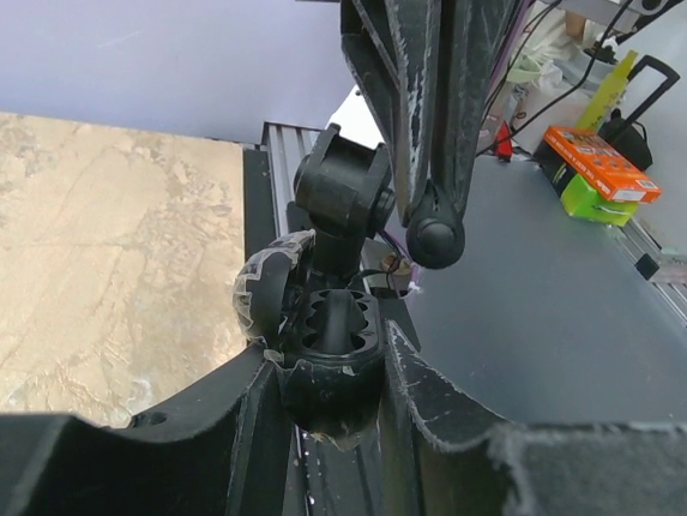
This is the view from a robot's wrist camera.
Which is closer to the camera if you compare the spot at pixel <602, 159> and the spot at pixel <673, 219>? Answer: spot at pixel <602, 159>
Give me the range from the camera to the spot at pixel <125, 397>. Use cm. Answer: 35.5
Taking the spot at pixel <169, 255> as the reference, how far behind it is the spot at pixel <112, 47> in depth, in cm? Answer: 11.3
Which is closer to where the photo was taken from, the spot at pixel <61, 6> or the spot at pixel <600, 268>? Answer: spot at pixel <61, 6>
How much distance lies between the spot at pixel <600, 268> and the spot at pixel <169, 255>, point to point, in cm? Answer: 55.5
